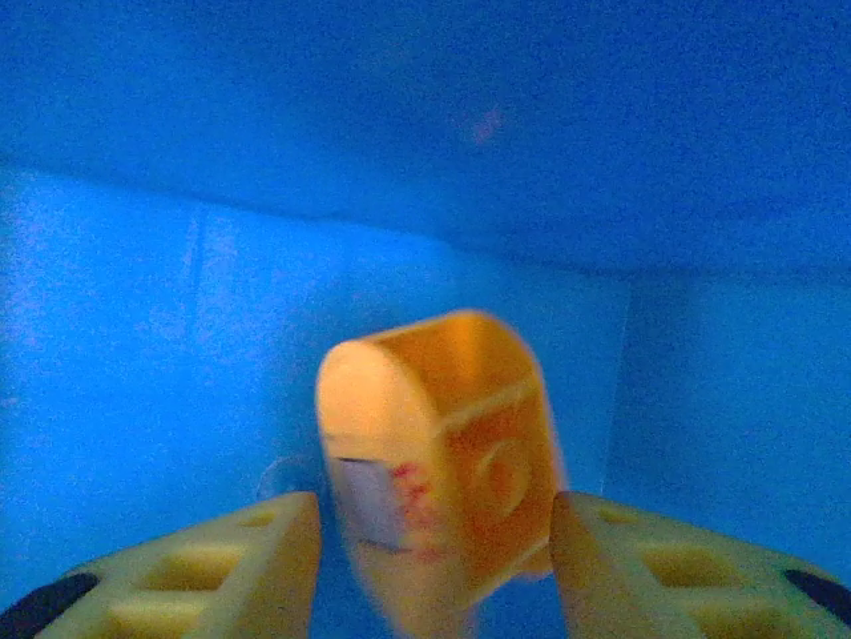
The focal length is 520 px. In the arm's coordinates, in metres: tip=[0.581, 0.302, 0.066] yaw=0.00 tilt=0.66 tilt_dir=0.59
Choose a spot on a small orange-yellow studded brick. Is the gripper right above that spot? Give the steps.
Small orange-yellow studded brick: at (452, 439)
Going straight down, the gripper lands at: (435, 518)
Gap right in the image ≈ 0.001 m
Gap up in the image ≈ 0.015 m
Image right, in the arm's axes = (cos(yaw), sin(yaw)) = (cos(0.00), sin(0.00)) = (1.000, 0.000)
Image up, in the arm's axes = (-sin(yaw), cos(yaw)) = (0.000, 1.000)
Move = gap right × image right + gap up × image up = 0.001 × (1.000, 0.000) + 0.015 × (0.000, 1.000) = (0.001, 0.015) m
Goal = tip + move = (0.581, 0.302) + (0.001, 0.015) = (0.582, 0.317) m
Distance to move = √(0.001² + 0.015²) = 0.015 m
Lined up (within 0.02 m)? 0.015 < 0.02, so yes
